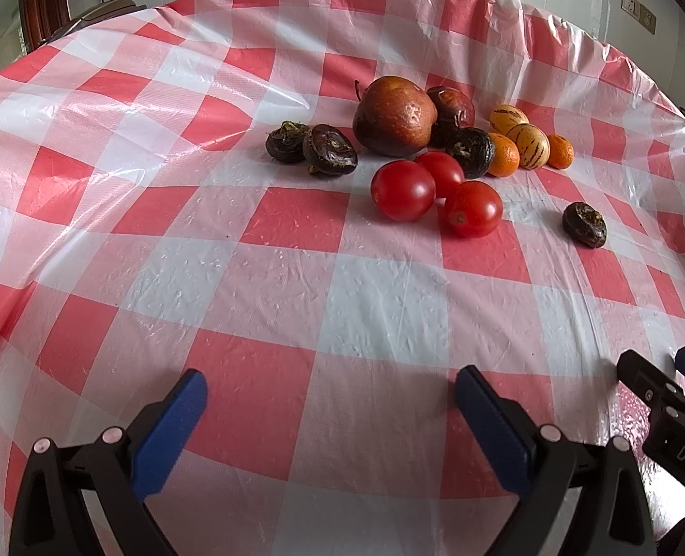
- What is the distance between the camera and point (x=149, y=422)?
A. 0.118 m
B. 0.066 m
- B.
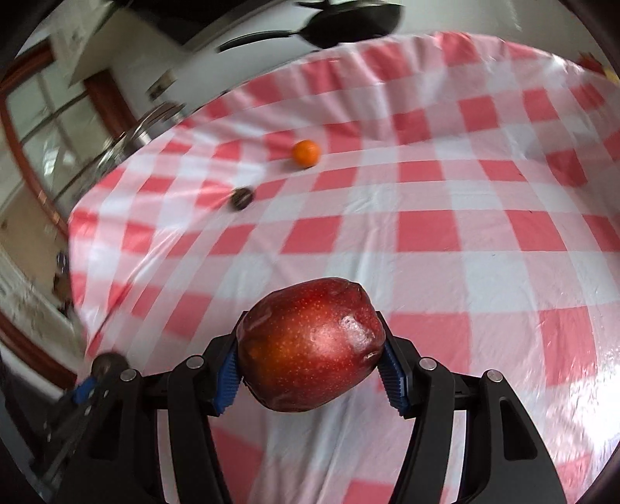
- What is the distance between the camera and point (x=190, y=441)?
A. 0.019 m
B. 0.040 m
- B.
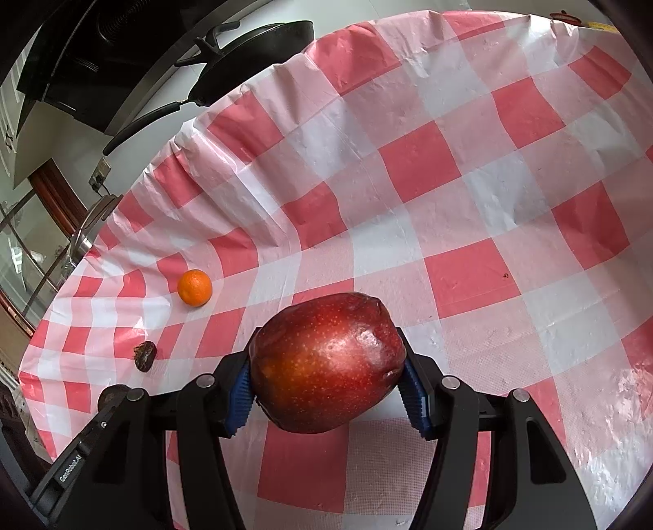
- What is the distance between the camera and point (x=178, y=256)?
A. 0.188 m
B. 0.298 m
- B.
